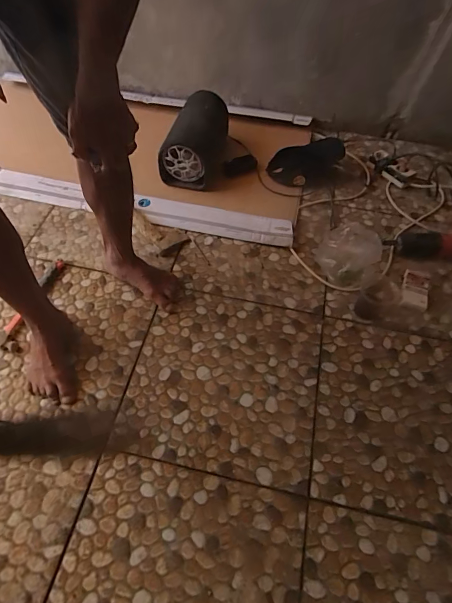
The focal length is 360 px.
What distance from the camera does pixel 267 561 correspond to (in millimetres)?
627

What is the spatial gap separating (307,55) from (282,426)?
106.5 cm

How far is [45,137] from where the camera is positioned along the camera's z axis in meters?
1.536

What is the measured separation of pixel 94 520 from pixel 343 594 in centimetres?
44.4

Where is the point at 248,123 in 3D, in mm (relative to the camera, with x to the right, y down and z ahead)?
(79, -615, 1253)

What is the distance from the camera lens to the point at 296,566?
24.68 inches

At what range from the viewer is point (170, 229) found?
40.00 inches

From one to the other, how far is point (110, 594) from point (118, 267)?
62.8 cm

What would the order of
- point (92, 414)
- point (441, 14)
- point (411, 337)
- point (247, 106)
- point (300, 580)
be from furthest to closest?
point (247, 106) → point (441, 14) → point (411, 337) → point (92, 414) → point (300, 580)

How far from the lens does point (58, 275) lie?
36.01 inches

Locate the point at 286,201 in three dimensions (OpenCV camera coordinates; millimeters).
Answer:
(182, -301, 1095)

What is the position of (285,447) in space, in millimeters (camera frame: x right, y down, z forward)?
(119, 291, 728)

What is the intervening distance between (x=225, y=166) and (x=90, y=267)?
22.14 inches

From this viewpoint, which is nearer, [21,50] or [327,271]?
[21,50]

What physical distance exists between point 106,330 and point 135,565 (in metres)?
0.465

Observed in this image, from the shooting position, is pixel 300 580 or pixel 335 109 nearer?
pixel 300 580

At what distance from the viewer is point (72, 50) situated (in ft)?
1.580

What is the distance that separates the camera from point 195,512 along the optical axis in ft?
2.173

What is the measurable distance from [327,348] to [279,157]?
0.682 metres

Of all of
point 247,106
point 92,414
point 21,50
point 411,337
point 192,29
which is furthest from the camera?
point 247,106

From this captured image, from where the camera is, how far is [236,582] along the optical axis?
611 millimetres

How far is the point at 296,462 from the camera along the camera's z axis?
71.3 cm
